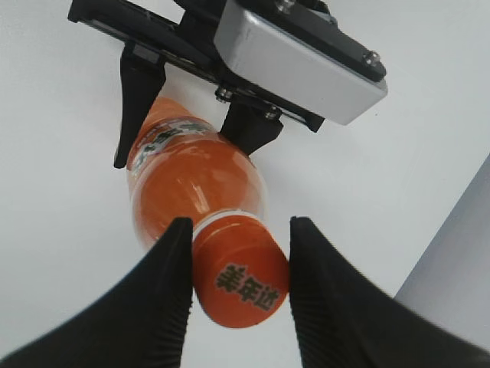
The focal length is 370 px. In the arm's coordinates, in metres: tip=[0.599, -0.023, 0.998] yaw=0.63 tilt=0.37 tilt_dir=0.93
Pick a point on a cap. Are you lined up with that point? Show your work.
Cap: at (241, 280)
Where the gripper would land: (243, 248)
Offset right in the image ≈ -0.007 m
Offset up in the image ≈ 0.000 m
Image right, in the arm's axes = (cos(yaw), sin(yaw)) = (cos(0.63), sin(0.63)) = (0.808, 0.589)
Image up, in the arm's axes = (-sin(yaw), cos(yaw)) = (-0.589, 0.808)
Move = offset right * image right + offset up * image up = -0.007 * (0.808, 0.589) + 0.000 * (-0.589, 0.808) = (-0.006, -0.004) m
Target = tip + move = (0.599, -0.023) + (-0.006, -0.004) = (0.593, -0.027) m
Length of the move = sqrt((-0.006)^2 + (-0.004)^2) = 0.007 m
Lined up (within 0.02 m)? 0.007 < 0.02, so yes
